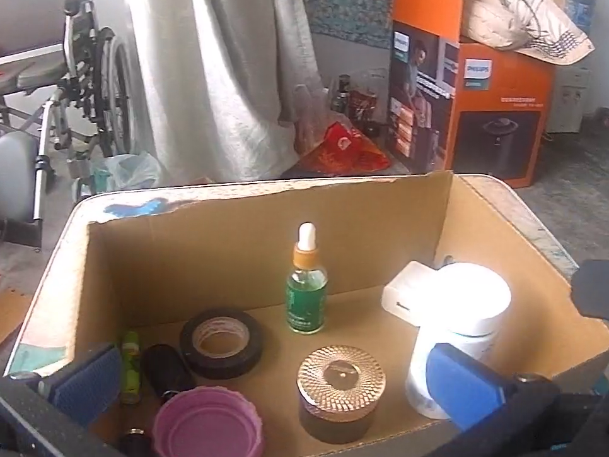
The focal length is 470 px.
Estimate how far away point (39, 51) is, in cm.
140.7
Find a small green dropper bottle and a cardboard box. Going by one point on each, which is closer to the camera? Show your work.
Small green dropper bottle: at (306, 284), depth ≈ 36.3 cm
Cardboard box: at (467, 107), depth ≈ 131.1 cm
Compare the depths: 36.3 < 131.1
Answer: small green dropper bottle
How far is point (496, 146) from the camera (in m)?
1.413
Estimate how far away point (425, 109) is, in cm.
146.4
